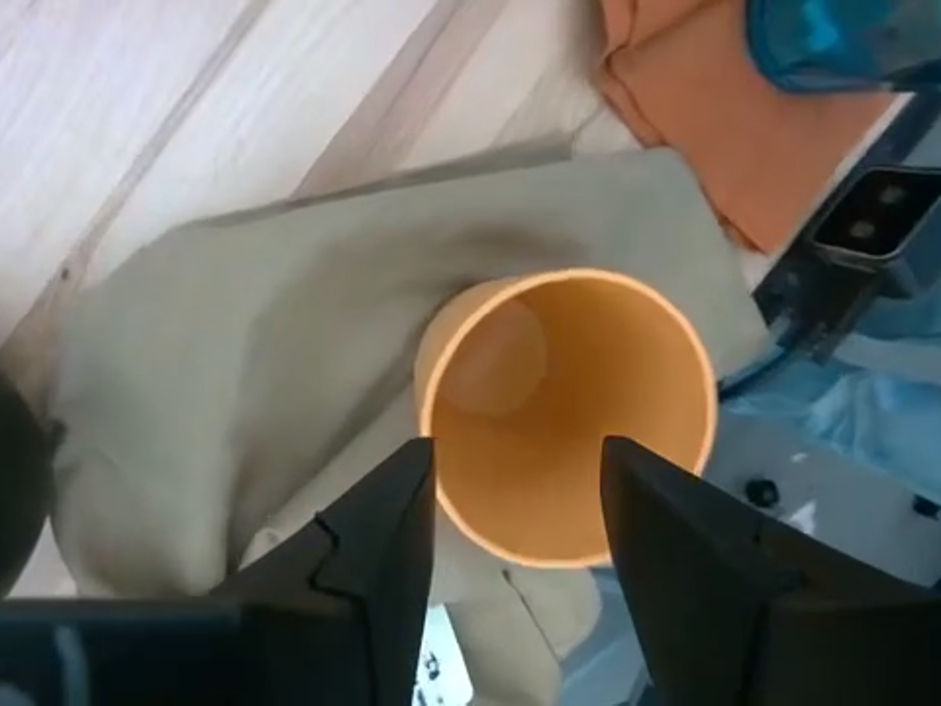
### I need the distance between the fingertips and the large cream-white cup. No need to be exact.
I can't find the large cream-white cup in this picture.

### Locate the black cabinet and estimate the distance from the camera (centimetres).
The camera can't see the black cabinet from here.

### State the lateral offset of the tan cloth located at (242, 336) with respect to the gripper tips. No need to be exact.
Left 8 cm

